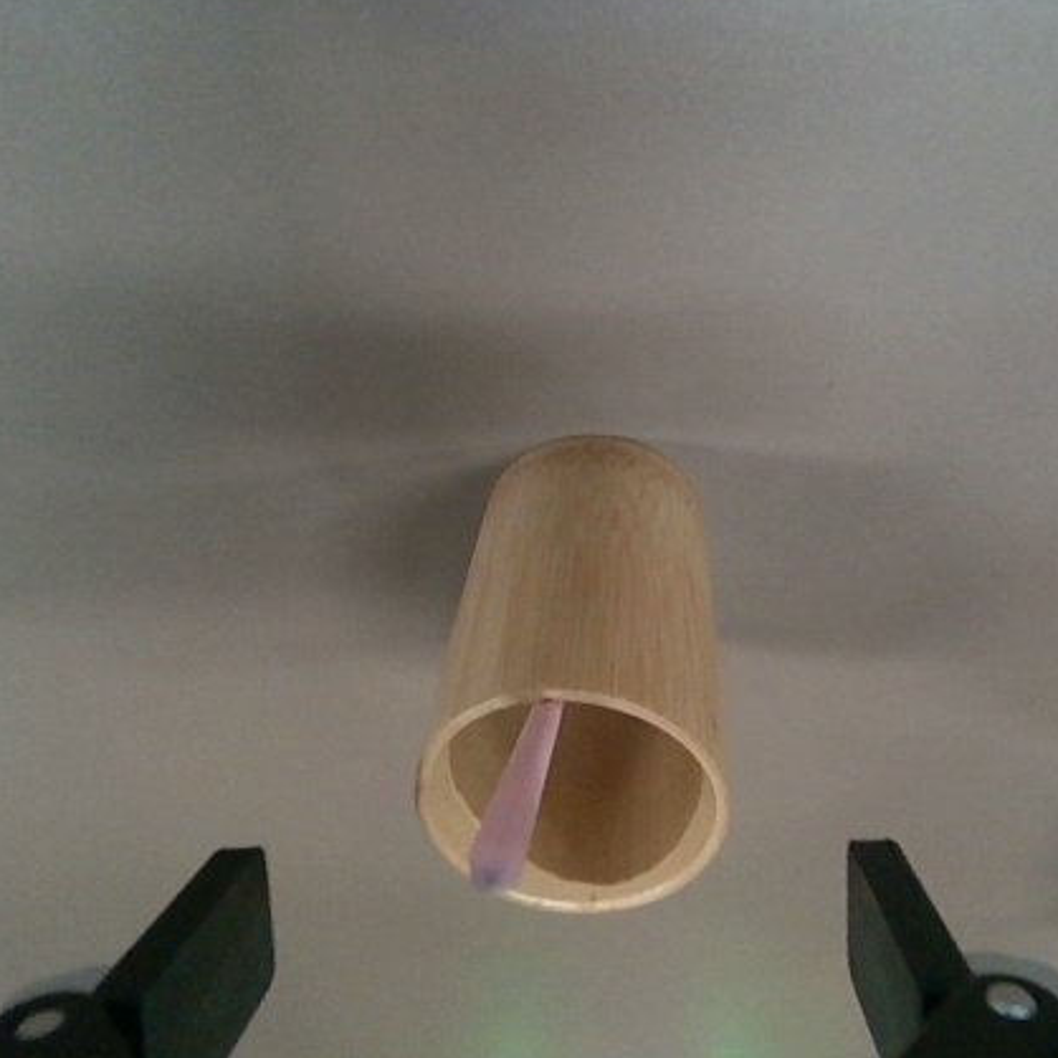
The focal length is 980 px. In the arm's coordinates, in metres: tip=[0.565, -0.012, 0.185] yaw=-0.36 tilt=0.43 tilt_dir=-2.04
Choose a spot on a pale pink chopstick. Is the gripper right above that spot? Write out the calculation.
Pale pink chopstick: pixel (502, 844)
Where the gripper would land: (616, 389)
Offset right in the image ≈ -0.010 m
Offset up in the image ≈ 0.005 m, ignoring height (the point only appears below the landing spot because of the viewpoint)
Image right, in the arm's axes = (cos(yaw), sin(yaw)) = (cos(-0.36), sin(-0.36)) = (0.936, -0.352)
Image up, in the arm's axes = (-sin(yaw), cos(yaw)) = (0.352, 0.936)
Move = offset right × image right + offset up × image up = -0.010 × (0.936, -0.352) + 0.005 × (0.352, 0.936) = (-0.008, 0.008) m
Goal = tip + move = (0.565, -0.012) + (-0.008, 0.008) = (0.557, -0.004) m
Distance to move = √((-0.008)² + 0.008²) = 0.011 m
Lined up (within 0.02 m)? 0.011 < 0.02, so yes
